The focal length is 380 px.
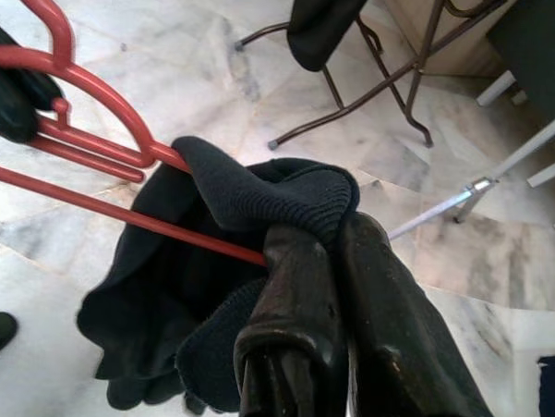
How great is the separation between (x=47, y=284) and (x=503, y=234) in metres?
1.319

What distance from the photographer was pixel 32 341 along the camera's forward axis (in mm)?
726

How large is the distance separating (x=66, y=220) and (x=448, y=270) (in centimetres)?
101.7

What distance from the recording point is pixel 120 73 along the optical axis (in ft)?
3.376

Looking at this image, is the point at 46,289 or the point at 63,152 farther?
the point at 46,289

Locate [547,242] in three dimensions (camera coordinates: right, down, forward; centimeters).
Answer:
(94.4, 11.9, 128.6)

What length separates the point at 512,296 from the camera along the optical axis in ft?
3.676

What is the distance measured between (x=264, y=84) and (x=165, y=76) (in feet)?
0.985

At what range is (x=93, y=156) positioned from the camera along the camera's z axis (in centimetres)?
16.3

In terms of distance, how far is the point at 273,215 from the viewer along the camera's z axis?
89 mm

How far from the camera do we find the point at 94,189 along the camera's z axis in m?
0.888

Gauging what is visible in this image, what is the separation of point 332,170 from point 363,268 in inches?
1.61

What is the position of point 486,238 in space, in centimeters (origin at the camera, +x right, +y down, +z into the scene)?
(67.9, 9.5, 119.8)

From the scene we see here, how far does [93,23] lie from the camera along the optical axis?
1082 mm

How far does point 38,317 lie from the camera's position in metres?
0.746

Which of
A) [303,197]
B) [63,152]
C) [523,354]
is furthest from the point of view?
[523,354]

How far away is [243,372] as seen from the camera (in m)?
0.065

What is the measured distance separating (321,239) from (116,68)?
3.706 ft

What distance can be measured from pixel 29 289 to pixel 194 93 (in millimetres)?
643

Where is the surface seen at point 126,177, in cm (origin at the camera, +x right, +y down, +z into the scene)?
(-6.9, -1.4, 16.9)

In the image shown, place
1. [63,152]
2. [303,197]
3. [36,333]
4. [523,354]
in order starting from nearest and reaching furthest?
[303,197] < [63,152] < [36,333] < [523,354]

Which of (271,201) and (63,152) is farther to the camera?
(63,152)

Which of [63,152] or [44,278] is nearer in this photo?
[63,152]
